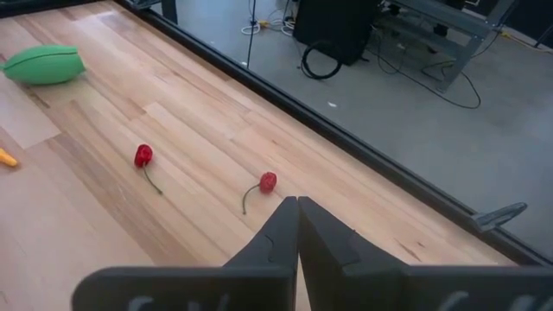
What's the depth of the surface at x=270, y=257 in this frame in centimeters? Round it. Digits only.
6

depth of the surface at x=155, y=198
[centimeters] Round it. Digits only.
31

Given 400 centimeters, is the surface at x=241, y=14 nearer the camera than that? (yes/no)
Yes

what is distance of the surface at x=375, y=53 to the camera
[centimeters] Round it. Digits only.
263

Depth ordering question: the surface at x=279, y=43 in front of the surface at x=155, y=250 relative to the camera? (yes/no)
No

Quick one: depth of the surface at x=34, y=243 in centimeters? Round it. Digits only.
25

